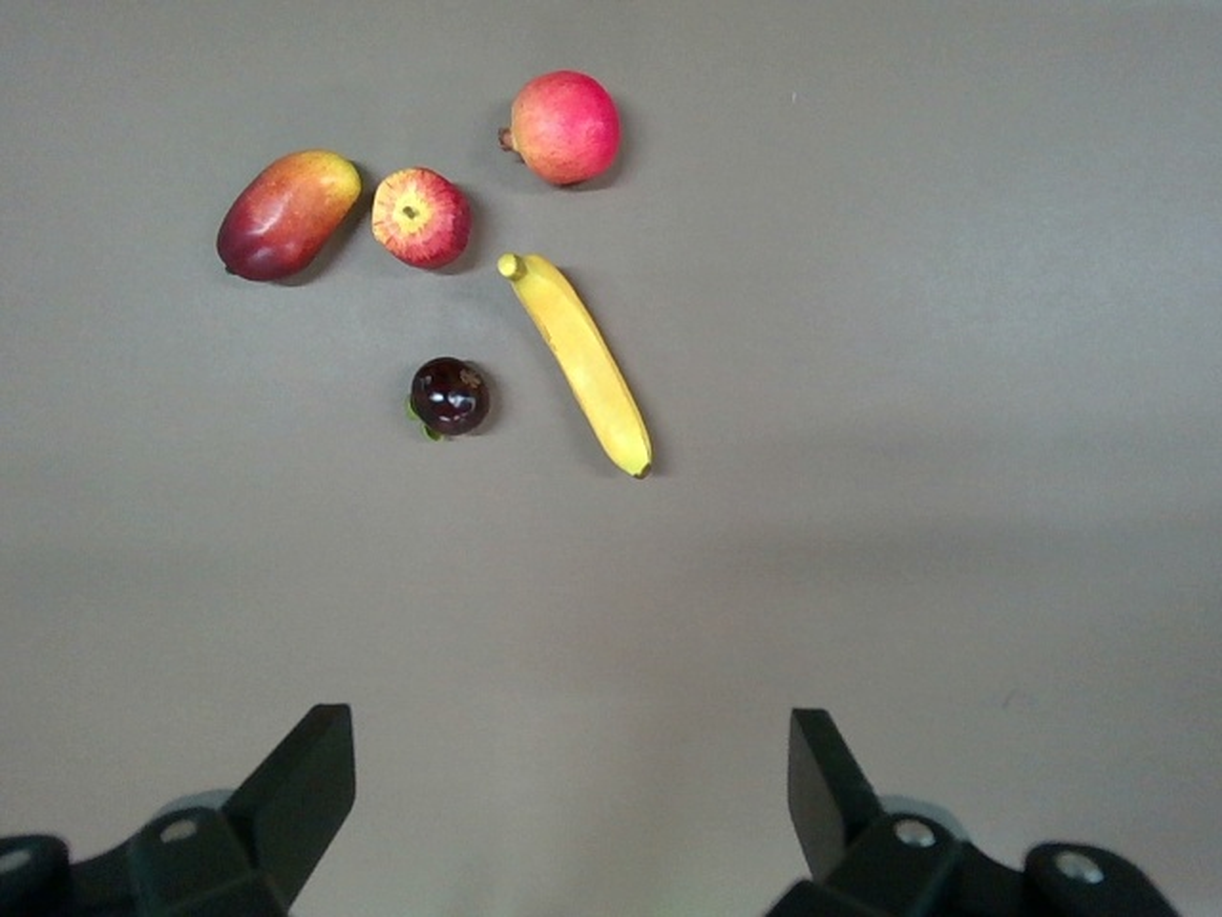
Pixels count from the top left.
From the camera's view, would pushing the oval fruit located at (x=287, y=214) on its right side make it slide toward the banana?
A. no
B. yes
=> A. no
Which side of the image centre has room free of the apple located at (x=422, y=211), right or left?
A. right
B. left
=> A. right
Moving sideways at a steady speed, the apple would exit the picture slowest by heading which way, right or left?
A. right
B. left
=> A. right
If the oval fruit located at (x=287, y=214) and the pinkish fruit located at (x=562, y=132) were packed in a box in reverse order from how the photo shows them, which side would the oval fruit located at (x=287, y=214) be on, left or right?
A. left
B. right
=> B. right
